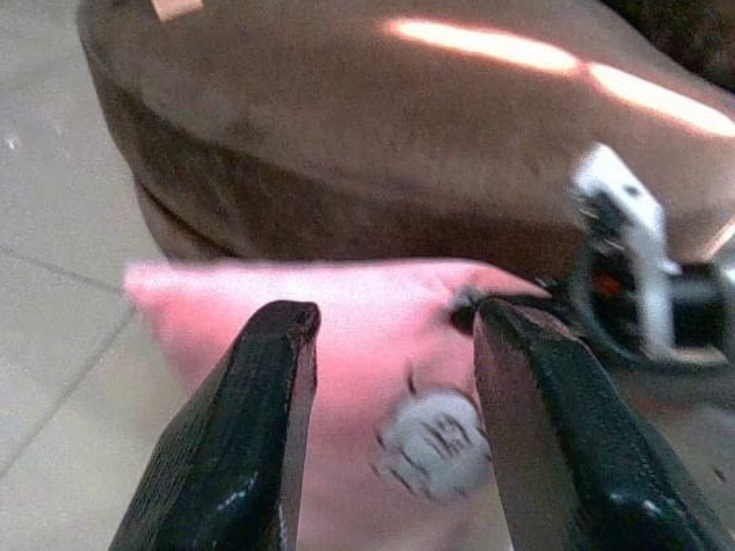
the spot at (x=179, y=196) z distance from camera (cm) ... 58.1
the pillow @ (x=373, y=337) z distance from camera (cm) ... 34.9
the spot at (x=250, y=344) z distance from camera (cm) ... 7.6
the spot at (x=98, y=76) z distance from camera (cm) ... 56.0
